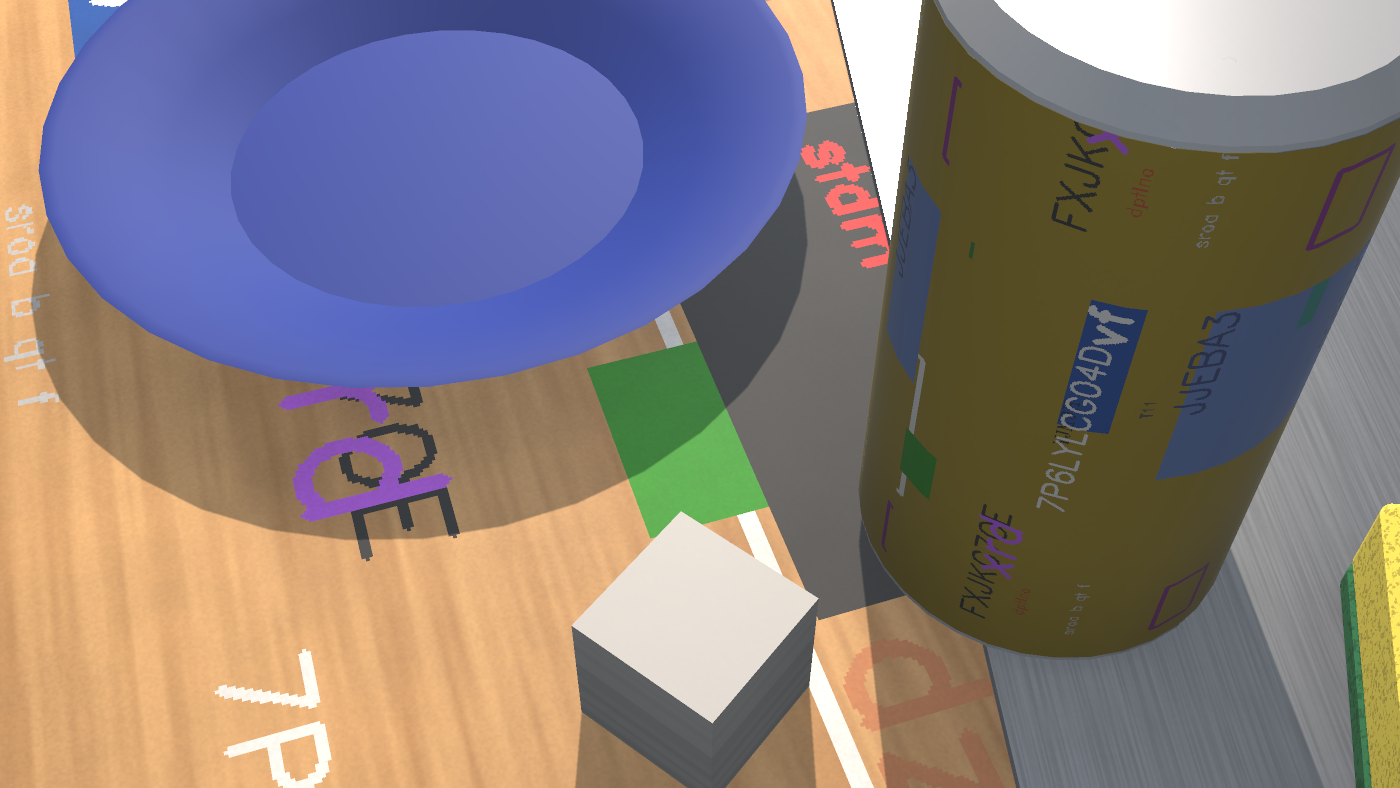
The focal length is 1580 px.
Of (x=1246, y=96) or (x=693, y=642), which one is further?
(x=693, y=642)

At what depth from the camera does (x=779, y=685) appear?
0.839ft

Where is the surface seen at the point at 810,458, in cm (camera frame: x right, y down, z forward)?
(2.1, 1.2, 30.3)

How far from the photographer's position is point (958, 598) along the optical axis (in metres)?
0.263

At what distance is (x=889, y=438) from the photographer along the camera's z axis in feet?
0.842

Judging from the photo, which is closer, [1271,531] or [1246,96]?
[1246,96]

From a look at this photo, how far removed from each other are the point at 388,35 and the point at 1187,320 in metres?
0.236

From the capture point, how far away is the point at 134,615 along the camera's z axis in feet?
0.919

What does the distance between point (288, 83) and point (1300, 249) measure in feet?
0.814

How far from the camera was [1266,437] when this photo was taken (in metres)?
0.233

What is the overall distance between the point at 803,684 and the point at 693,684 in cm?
3.4

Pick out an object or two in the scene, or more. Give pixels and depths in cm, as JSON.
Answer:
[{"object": "plate", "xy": [416, 174], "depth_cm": 34.8}]

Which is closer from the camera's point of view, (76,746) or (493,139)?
(76,746)

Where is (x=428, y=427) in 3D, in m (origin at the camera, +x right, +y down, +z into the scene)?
(-0.053, 0.007, 0.307)

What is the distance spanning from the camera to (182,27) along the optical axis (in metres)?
0.363

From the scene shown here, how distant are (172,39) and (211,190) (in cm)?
4.4

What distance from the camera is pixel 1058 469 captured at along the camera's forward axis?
229 mm

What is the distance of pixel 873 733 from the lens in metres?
0.265
